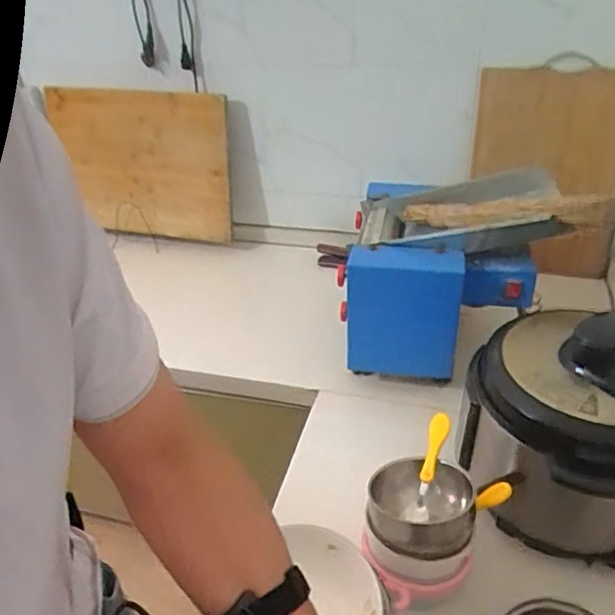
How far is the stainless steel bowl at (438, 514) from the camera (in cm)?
64.1
